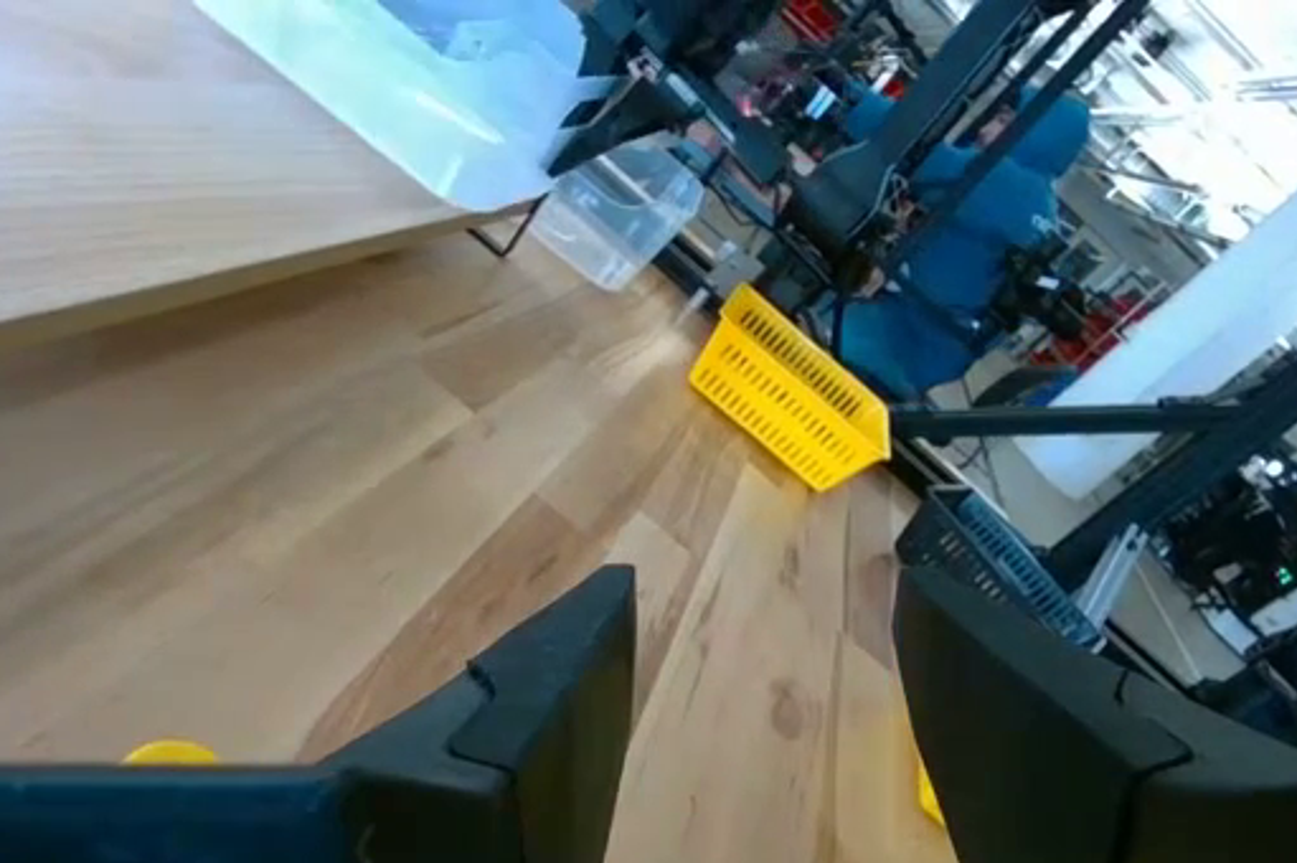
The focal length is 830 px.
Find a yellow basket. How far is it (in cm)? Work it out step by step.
Location: (770, 379)
Edges: (714, 330), (870, 464)
Size in the image = √((870 − 714)² + (464 − 330)²) = 206 px
Actual size ≈ 14.2 cm
Distance from the camera = focal length × actual size ÷ size in the image = 830 × 14.2 ÷ 206 = 57.2 cm
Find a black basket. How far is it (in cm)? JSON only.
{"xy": [958, 536], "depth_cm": 59.2}
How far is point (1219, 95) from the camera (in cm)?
349.8
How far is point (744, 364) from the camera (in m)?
0.563
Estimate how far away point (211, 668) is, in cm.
21.9
